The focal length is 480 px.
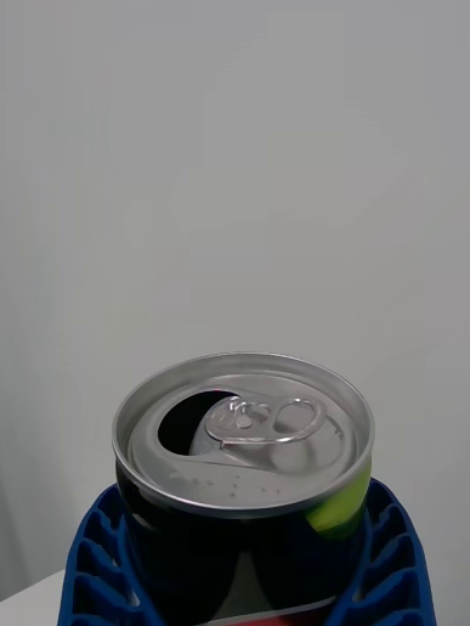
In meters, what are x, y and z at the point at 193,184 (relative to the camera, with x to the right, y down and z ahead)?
(-0.035, -0.109, 0.408)

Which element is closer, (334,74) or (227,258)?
(334,74)

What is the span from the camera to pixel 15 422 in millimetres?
912

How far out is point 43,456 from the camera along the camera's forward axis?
821mm

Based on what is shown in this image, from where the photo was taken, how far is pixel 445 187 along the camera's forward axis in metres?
0.253

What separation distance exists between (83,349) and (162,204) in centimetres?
26.6

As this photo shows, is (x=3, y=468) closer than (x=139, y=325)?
No

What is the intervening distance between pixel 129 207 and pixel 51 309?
0.885 ft

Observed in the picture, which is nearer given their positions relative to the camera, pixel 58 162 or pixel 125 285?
pixel 125 285

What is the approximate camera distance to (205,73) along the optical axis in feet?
1.239

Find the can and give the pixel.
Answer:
[245,480]

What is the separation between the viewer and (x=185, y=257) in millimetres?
432

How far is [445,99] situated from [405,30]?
45 mm

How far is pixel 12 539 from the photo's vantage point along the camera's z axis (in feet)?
3.446

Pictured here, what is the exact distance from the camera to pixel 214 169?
38.5 cm

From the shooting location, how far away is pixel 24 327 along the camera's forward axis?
0.781 m

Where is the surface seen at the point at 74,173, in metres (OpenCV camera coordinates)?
(-0.188, -0.164, 0.566)

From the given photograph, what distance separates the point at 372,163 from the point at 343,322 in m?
0.100
